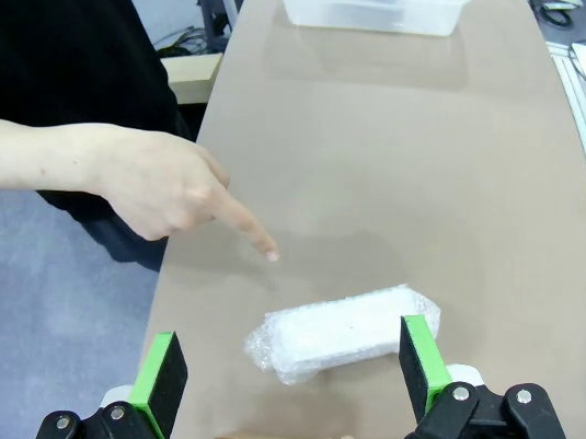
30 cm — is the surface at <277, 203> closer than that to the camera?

Nope.

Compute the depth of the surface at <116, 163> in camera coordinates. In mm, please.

Roughly 281 mm.

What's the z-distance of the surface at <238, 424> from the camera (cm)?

Roughly 39.9 cm.

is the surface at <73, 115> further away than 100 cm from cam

Nope.

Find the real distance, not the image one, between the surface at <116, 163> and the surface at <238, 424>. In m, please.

Roughly 0.304 m.

